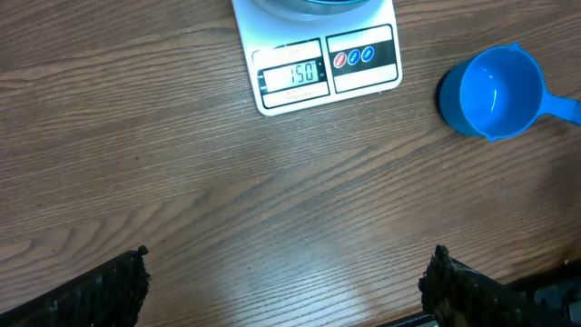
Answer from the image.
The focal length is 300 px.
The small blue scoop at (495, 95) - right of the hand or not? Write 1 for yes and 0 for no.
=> 1
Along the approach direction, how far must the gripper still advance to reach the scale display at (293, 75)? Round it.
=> roughly 9 inches
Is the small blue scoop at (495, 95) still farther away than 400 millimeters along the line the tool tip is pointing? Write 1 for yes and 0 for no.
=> 0
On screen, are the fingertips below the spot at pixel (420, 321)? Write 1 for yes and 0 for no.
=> 0
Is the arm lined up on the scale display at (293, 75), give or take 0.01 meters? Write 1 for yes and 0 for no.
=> 0
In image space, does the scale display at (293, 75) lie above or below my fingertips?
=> above
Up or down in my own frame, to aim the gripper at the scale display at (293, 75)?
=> up
